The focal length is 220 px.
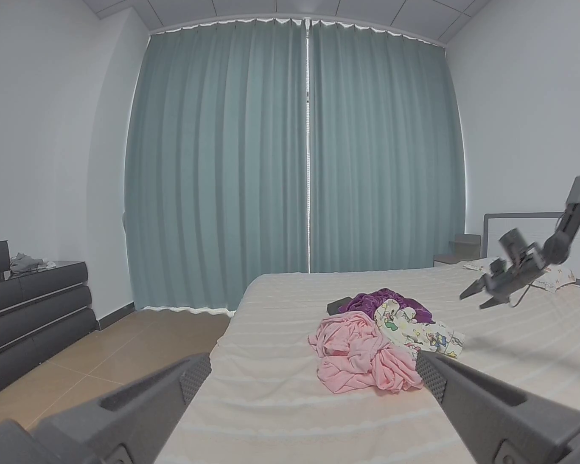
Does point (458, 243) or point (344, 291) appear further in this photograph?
point (458, 243)

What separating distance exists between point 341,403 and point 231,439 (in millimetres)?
215

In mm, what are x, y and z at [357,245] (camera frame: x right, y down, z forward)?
(578, 111, 1842)

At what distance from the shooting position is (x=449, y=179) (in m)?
1.845

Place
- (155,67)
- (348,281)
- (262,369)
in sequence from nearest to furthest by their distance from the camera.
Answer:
1. (262,369)
2. (348,281)
3. (155,67)

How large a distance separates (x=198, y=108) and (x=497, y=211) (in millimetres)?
2807

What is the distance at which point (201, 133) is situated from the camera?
5.915 feet

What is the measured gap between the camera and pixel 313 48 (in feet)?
5.833

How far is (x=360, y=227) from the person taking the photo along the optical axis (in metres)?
1.839

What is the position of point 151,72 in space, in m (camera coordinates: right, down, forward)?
(-1.421, -1.611, 1.758)

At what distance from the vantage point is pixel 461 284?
1.022 metres

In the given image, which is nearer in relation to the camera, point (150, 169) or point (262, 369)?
point (262, 369)

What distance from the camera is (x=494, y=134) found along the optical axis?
137.2cm

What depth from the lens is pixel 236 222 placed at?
1839 millimetres

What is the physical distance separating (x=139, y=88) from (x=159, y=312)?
2.210 meters

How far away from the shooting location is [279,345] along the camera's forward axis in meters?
0.583

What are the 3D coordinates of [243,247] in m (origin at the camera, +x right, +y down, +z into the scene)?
(-0.396, 0.130, 1.849)

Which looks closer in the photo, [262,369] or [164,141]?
[262,369]

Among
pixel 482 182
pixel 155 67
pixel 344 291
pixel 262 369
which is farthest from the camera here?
pixel 155 67

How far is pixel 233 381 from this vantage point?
0.433m

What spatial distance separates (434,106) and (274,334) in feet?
8.223

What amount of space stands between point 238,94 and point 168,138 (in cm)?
73.3

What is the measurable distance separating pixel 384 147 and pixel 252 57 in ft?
4.929
